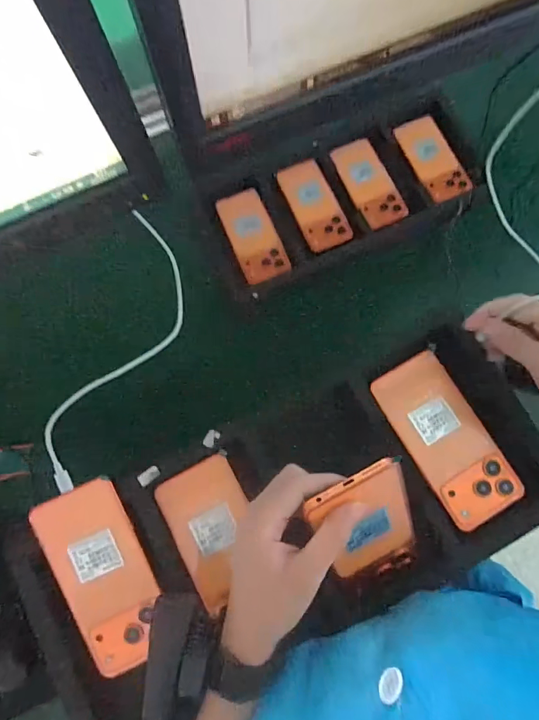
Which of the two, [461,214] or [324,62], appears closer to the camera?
[324,62]

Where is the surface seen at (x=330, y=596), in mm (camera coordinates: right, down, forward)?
(52, 201, 354)

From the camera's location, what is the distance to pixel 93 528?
374mm

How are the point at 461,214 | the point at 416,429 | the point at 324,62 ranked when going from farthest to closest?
the point at 461,214, the point at 416,429, the point at 324,62

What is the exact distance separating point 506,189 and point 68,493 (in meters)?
0.756

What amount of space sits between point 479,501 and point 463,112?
62.3 cm

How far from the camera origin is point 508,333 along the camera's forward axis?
35.0cm

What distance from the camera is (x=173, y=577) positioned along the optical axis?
38.1 centimetres

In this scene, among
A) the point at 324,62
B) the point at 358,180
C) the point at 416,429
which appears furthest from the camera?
the point at 358,180

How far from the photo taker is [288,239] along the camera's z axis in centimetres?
69.4

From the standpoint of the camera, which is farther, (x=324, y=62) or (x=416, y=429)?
(x=416, y=429)

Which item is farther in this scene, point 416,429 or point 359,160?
point 359,160

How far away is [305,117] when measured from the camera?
0.711 m

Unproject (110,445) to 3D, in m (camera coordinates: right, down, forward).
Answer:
(-0.143, 0.077, 0.382)

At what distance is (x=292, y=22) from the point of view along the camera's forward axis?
8.31 inches

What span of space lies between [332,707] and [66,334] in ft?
1.254

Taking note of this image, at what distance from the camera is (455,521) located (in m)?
0.389

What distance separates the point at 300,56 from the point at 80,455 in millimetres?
343

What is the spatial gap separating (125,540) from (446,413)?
322 mm

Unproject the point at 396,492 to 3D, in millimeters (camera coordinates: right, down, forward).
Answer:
(95, 100, 314)

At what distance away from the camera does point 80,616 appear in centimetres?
36.6

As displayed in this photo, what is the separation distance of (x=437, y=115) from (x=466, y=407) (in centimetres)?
55.0

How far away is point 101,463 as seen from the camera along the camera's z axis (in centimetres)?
38.1
